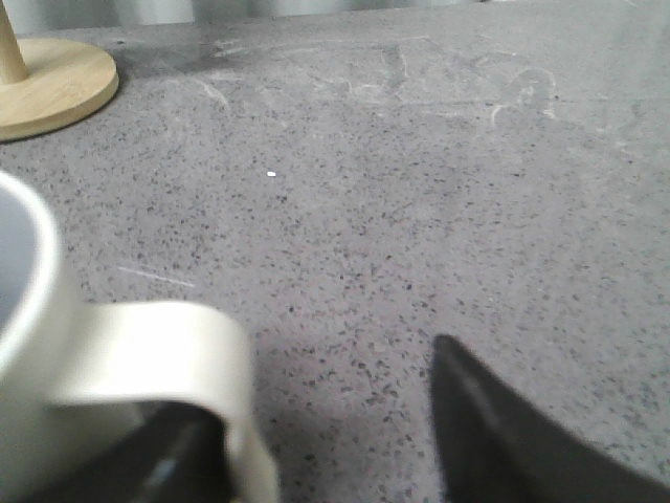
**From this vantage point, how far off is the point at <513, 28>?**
The depth is 43.2 cm.

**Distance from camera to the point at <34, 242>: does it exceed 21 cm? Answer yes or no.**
No.

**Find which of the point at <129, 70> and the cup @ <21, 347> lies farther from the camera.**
The point at <129, 70> is farther.

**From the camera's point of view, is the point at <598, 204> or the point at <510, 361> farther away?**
The more distant is the point at <598, 204>.

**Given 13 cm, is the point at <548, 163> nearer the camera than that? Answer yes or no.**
No.

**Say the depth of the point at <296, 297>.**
It's about 20.1 cm away.

